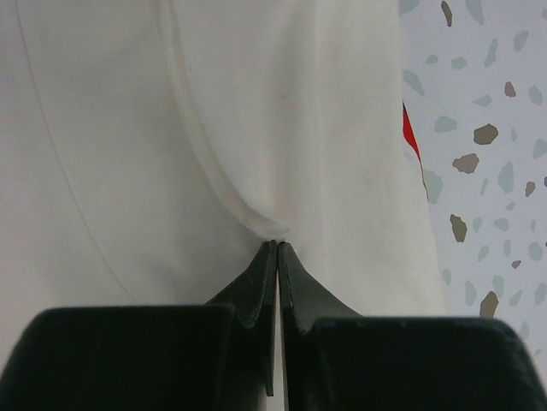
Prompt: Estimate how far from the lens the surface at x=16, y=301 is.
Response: 13.2 cm

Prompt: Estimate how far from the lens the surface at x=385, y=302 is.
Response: 18.0 cm

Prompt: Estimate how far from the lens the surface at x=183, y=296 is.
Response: 15.1 cm

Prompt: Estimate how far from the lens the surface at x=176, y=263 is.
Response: 14.8 cm

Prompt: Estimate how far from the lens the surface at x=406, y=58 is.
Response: 18.4 cm

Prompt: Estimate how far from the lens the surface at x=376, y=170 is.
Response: 16.7 cm

